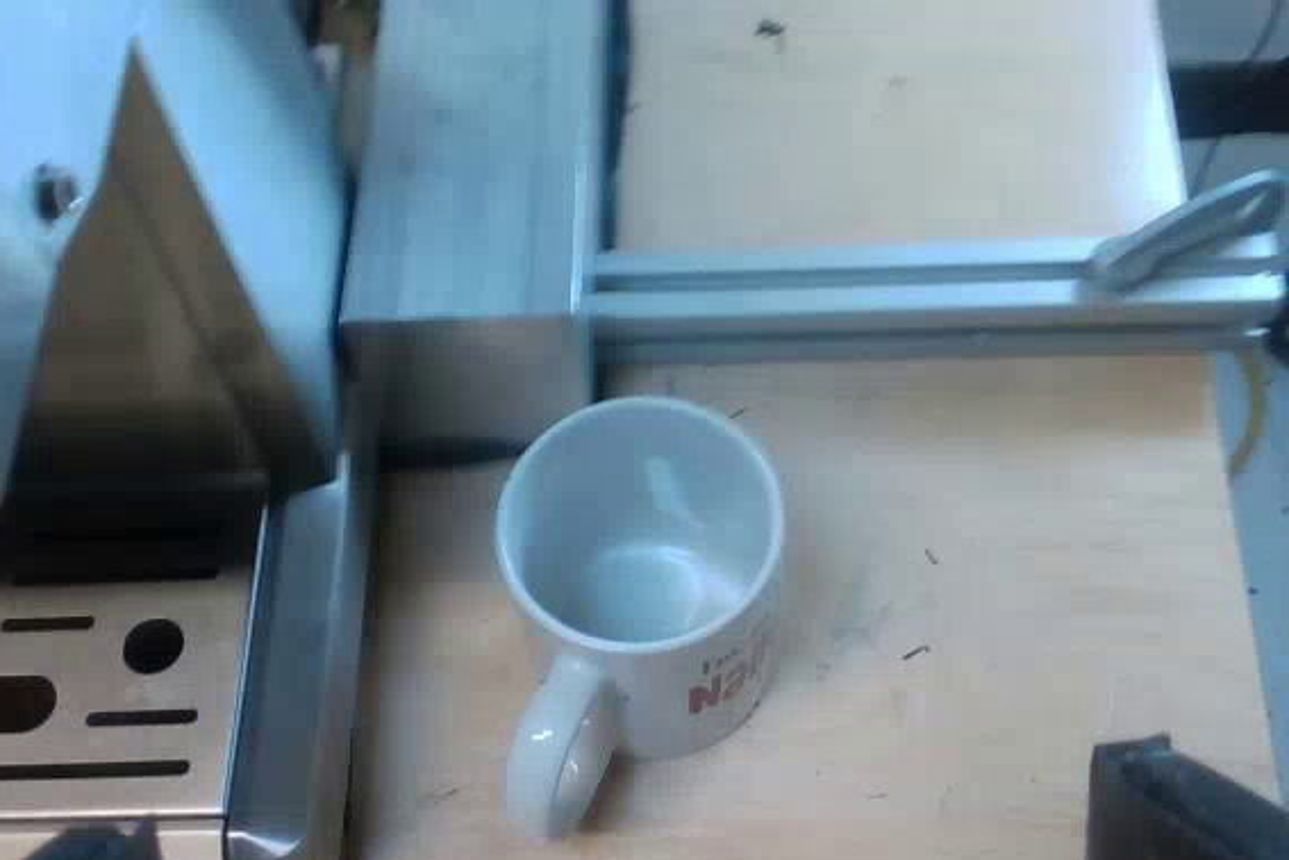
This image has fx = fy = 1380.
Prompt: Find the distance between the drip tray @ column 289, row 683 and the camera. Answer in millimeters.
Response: 420mm

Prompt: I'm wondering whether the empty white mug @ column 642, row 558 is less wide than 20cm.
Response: yes

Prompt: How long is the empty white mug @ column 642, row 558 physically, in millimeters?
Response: 117mm

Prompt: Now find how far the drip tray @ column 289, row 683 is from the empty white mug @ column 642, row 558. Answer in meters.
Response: 0.122m

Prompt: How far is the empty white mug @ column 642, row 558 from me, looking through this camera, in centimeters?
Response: 46.2cm

